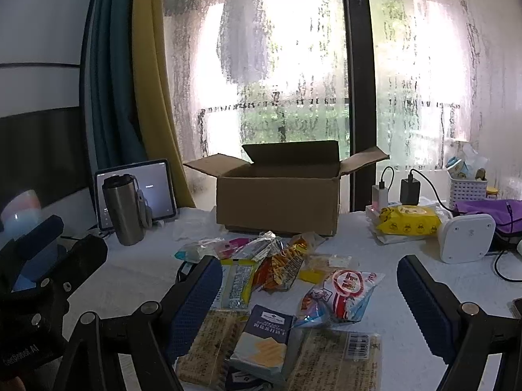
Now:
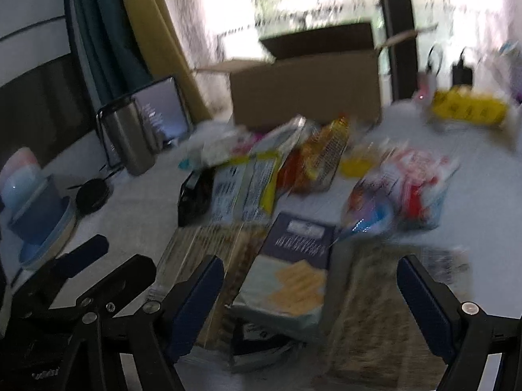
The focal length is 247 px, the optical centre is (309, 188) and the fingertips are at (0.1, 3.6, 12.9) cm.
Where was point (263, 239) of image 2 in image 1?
[244, 322]
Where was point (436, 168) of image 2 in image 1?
[361, 284]
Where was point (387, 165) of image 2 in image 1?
[327, 284]
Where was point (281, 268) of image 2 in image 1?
[258, 340]
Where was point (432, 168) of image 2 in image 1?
[359, 284]
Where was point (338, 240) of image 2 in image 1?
[294, 326]
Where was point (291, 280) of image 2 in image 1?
[264, 348]
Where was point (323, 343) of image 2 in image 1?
[284, 384]
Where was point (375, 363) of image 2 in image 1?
out of view
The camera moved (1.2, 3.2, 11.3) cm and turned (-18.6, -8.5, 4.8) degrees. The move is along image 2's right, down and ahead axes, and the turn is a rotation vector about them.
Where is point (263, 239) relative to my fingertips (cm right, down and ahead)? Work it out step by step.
Same point in image 1: (244, 322)
Lens distortion: too large to triangulate
Depth by eye ~ 20.6 cm
Right of the camera ~ -4.0 cm
Down from the camera ~ 4.4 cm
Offset = (right, down, depth) - fingertips = (-4.0, 4.4, 20.6) - (0.1, 3.6, 12.9) = (-4.1, 0.8, 7.7) cm
If I closed now, would that point be between the fingertips? no
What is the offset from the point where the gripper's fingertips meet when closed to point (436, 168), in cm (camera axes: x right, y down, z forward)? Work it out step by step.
Same point in image 1: (361, 284)
Lens distortion: too large to triangulate
Depth by eye ~ 17.8 cm
Right of the camera ~ 10.1 cm
Down from the camera ~ -1.6 cm
Offset = (right, down, depth) - fingertips = (10.1, -1.6, 17.8) - (0.1, 3.6, 12.9) = (10.0, -5.2, 4.9) cm
If I closed now, would that point be between the fingertips? no
